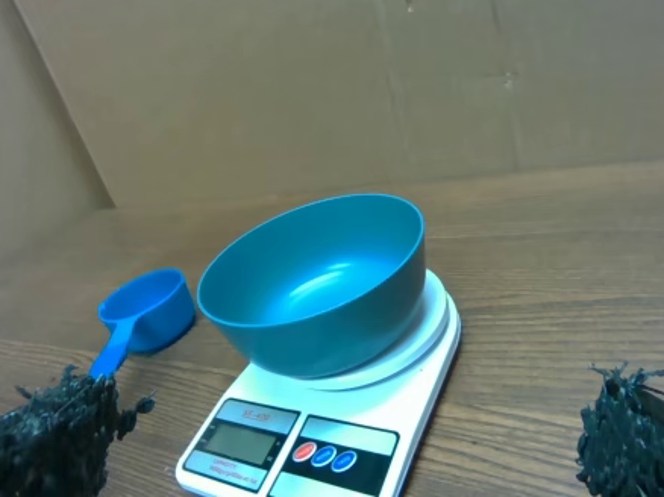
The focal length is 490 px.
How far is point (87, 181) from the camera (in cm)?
101.9
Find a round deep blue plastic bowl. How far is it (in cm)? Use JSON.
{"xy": [310, 287], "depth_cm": 42.1}
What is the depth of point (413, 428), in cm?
29.2
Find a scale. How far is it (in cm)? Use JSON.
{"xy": [299, 437], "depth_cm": 31.2}
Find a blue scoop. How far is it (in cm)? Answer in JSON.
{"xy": [147, 312], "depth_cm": 46.0}
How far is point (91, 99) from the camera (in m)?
0.880
